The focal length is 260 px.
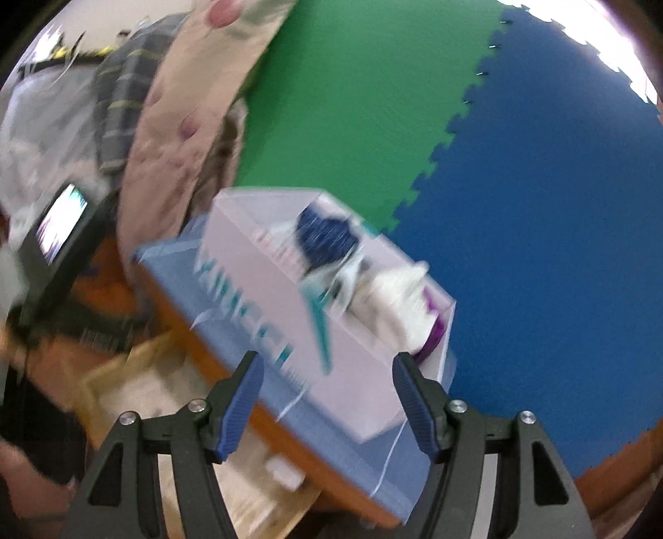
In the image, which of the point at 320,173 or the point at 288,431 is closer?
the point at 288,431

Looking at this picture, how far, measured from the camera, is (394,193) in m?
0.515

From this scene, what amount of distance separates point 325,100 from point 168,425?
0.696 meters

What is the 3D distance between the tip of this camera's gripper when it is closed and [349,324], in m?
0.088

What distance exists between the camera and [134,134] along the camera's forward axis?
22.44 inches

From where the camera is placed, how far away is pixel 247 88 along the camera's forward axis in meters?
0.599

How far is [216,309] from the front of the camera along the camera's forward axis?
27.8cm

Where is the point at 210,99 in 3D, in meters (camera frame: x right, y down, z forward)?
(-0.319, -0.508, 0.500)

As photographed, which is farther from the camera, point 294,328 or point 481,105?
point 481,105

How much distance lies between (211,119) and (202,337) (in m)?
0.616

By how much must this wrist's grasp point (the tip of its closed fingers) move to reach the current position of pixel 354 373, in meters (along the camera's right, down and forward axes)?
(0.024, 0.045, 0.099)

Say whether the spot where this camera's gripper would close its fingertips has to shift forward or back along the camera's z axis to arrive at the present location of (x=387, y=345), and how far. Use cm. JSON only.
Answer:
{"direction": "forward", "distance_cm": 10.9}

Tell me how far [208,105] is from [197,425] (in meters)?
0.753

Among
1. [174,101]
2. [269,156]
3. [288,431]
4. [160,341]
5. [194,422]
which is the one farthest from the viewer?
[269,156]

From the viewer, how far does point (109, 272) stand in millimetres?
683

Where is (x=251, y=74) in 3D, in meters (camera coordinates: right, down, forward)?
(-0.225, -0.633, 0.537)

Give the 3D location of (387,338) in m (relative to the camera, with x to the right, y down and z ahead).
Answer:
(0.058, 0.050, 0.239)

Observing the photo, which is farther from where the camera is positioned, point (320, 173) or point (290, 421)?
point (320, 173)

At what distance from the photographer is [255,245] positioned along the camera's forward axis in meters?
0.241

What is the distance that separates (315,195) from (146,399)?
18.30 inches

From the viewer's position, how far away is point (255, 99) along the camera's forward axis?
641mm

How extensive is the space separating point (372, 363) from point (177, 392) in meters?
0.369

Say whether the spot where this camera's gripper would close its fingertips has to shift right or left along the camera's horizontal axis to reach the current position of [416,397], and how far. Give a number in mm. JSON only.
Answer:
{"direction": "right", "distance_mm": 33}

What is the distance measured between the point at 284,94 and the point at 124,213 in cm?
59.4

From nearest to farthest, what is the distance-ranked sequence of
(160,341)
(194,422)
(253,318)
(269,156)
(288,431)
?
(194,422) < (288,431) < (253,318) < (160,341) < (269,156)

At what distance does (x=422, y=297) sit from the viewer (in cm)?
30.2

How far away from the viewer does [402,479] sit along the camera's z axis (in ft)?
0.737
